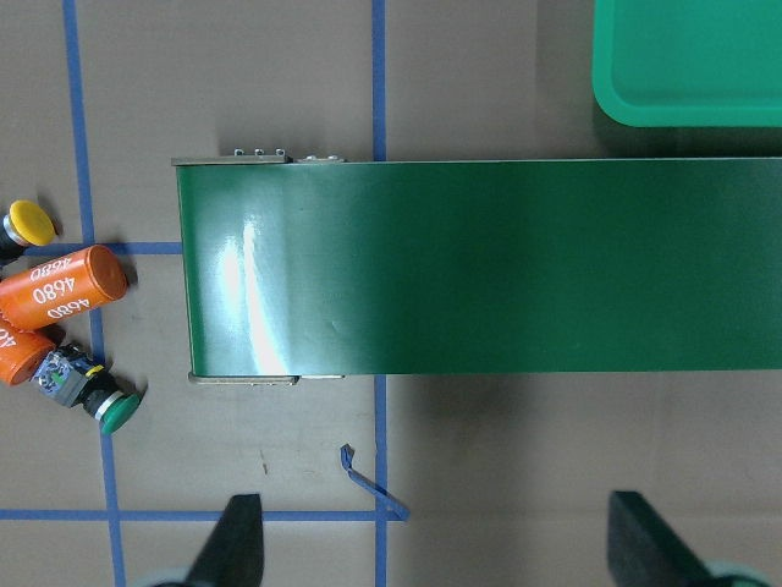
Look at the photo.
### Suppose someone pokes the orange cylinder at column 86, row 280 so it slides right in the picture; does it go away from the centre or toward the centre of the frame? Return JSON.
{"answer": "toward the centre"}

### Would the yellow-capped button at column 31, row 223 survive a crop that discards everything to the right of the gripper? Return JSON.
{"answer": "yes"}

